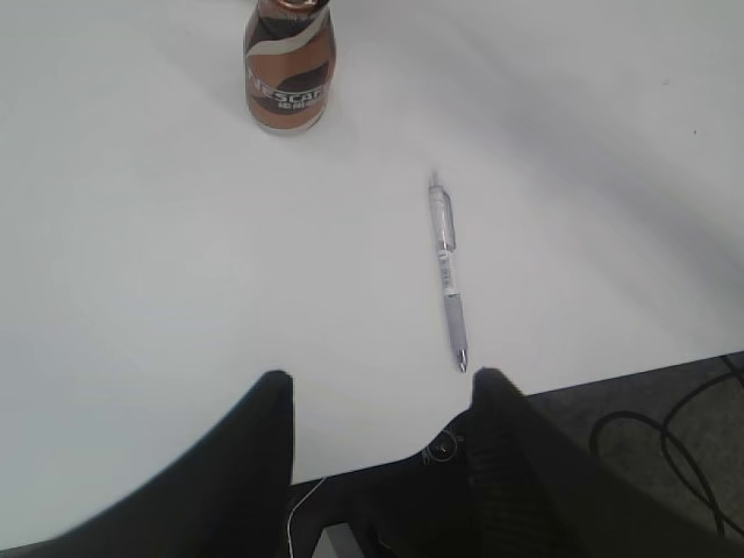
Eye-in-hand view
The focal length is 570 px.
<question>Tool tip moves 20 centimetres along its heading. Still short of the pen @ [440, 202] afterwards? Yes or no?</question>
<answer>yes</answer>
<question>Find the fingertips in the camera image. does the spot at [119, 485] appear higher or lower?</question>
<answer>lower</answer>
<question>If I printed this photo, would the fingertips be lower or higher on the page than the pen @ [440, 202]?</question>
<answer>lower</answer>
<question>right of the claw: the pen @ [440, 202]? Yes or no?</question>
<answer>yes</answer>
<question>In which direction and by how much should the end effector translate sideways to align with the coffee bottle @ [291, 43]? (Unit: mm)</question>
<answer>left 49 millimetres</answer>
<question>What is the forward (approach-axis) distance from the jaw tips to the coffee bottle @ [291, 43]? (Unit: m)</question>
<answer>0.239 metres</answer>
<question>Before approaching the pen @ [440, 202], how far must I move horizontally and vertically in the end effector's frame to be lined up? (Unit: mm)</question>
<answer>right 46 millimetres, down 40 millimetres</answer>
